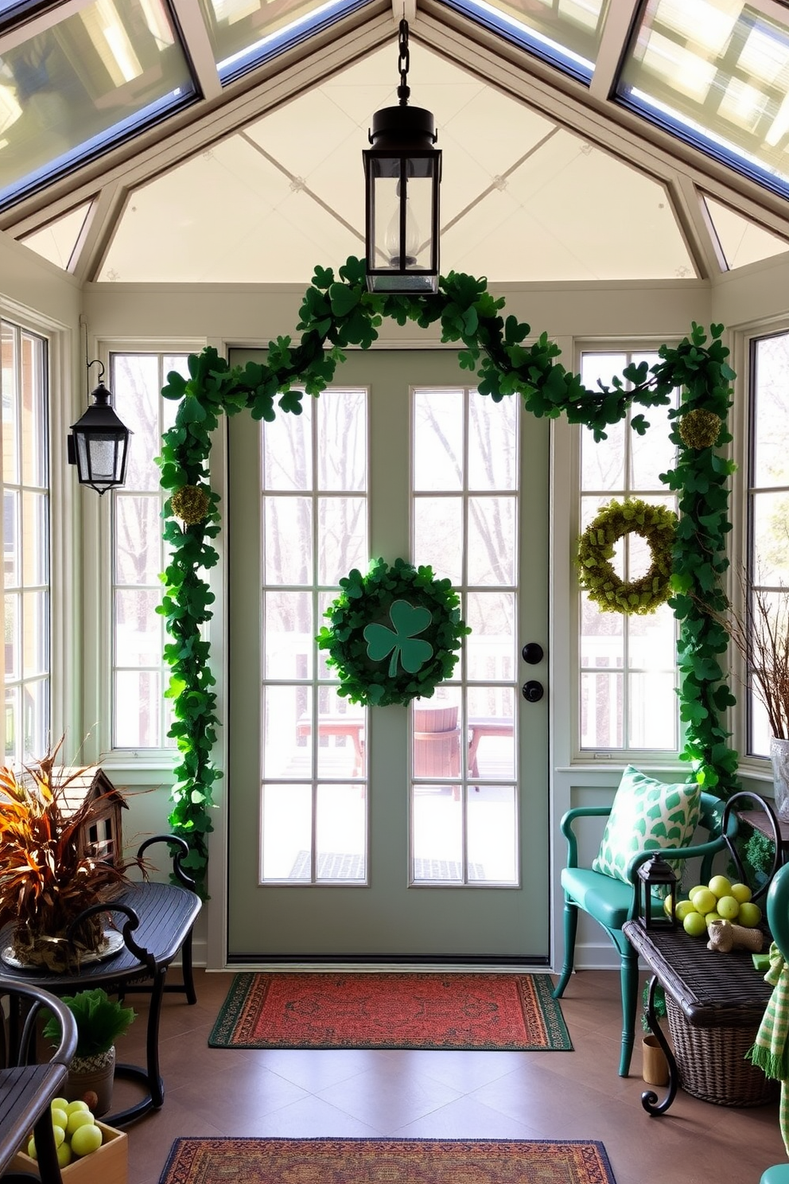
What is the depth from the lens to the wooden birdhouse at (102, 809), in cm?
345.1
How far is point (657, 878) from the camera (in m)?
3.217
